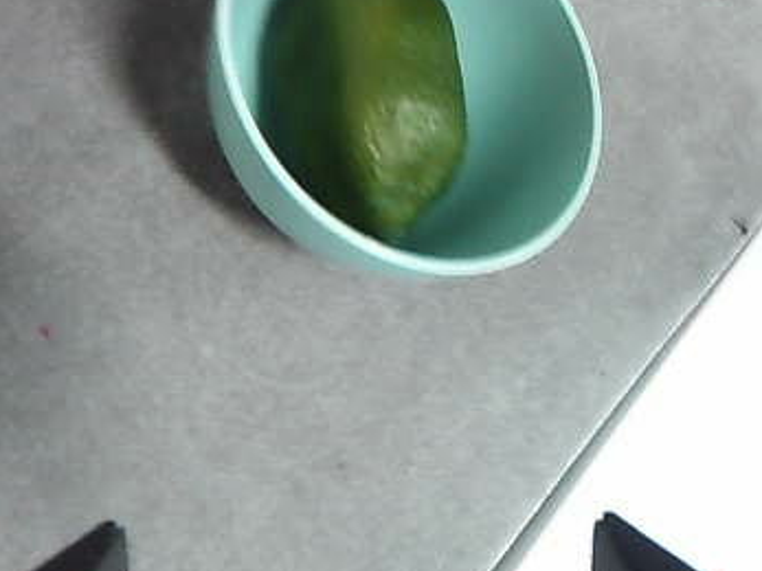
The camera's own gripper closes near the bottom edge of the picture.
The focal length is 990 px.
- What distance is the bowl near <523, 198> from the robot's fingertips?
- Approximately 8.2 inches
